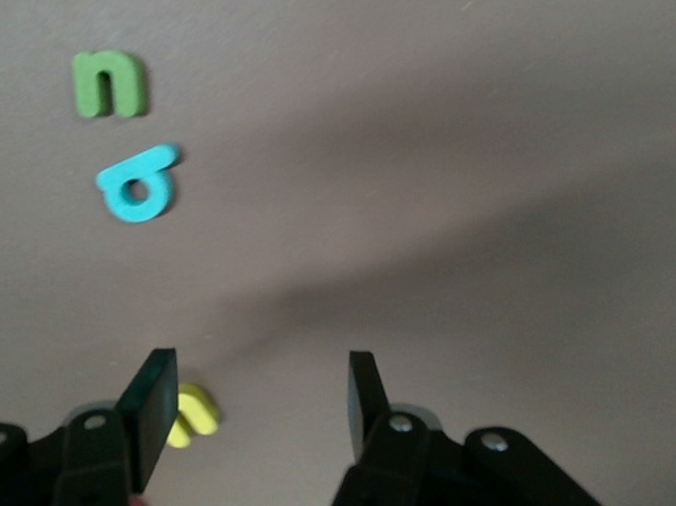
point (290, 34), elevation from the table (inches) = 0.0
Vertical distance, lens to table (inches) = 7.8
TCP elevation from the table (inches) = 2.0
